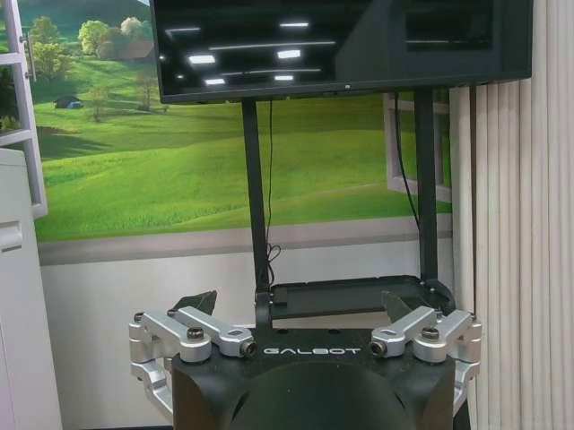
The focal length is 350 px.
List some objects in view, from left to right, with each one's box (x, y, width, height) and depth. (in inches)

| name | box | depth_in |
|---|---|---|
| white cabinet | [0, 149, 62, 281] | 35.9 |
| white cabinet | [0, 0, 48, 218] | 46.0 |
| black flat-screen television | [151, 0, 382, 103] | 35.0 |
| black metal TV stand | [242, 88, 214, 242] | 40.1 |
| beige curtain | [451, 0, 123, 430] | 40.2 |

